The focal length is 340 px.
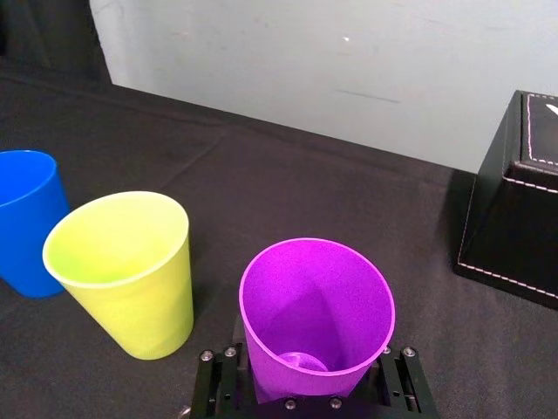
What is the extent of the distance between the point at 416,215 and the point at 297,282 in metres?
0.178

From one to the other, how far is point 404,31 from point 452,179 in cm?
31.6

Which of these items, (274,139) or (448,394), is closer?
(448,394)

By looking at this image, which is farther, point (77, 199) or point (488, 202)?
point (77, 199)

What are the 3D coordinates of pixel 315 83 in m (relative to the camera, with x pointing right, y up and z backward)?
(0.063, 0.251, -0.653)

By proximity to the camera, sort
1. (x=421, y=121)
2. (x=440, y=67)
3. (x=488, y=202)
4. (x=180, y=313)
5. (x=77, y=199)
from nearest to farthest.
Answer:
1. (x=180, y=313)
2. (x=488, y=202)
3. (x=77, y=199)
4. (x=440, y=67)
5. (x=421, y=121)

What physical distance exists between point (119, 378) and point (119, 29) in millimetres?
865

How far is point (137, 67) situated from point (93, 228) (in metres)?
0.811

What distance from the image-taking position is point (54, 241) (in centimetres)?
15.7

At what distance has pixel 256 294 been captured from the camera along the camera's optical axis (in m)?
0.156

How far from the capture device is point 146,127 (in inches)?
16.39

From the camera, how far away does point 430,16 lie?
19.90 inches

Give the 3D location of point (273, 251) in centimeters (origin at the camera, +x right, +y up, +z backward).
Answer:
(-0.4, -1.6, -15.2)

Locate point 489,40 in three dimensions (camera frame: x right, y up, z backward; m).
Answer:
(0.297, 0.250, -0.488)

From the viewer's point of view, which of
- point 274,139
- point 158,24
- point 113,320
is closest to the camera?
point 113,320

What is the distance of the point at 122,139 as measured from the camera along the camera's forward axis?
0.393m

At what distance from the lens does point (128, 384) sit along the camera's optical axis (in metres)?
0.187

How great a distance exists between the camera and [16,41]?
69.6 cm

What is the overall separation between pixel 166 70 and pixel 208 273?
2.356 feet

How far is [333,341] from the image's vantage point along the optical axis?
0.174 metres

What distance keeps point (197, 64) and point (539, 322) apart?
0.758 metres

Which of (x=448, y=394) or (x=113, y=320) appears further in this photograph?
(x=448, y=394)

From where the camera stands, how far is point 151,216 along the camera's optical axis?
0.623 feet
